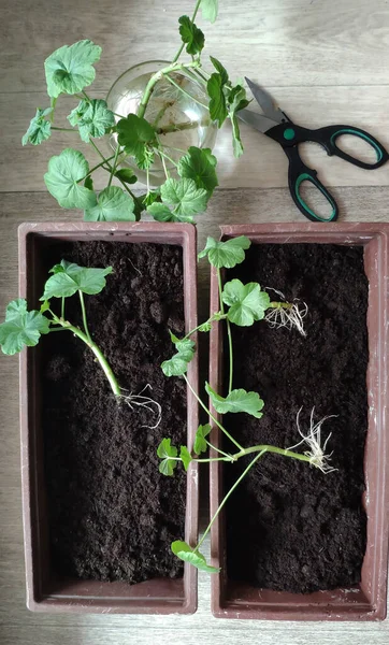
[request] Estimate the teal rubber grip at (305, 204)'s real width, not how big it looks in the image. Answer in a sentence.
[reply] The estimated width of the teal rubber grip at (305, 204) is 3.7 cm.
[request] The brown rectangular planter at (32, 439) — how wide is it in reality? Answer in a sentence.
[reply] Width-wise, the brown rectangular planter at (32, 439) comes in at 17.8 cm.
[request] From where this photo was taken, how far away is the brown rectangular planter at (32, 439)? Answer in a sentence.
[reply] The brown rectangular planter at (32, 439) lies at roughly 97.2 cm from the camera.
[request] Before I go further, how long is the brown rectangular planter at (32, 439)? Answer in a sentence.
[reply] The estimated length of the brown rectangular planter at (32, 439) is 40.2 cm.
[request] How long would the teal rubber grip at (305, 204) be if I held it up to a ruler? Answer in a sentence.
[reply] Physically, the teal rubber grip at (305, 204) is about 6.2 cm in length.
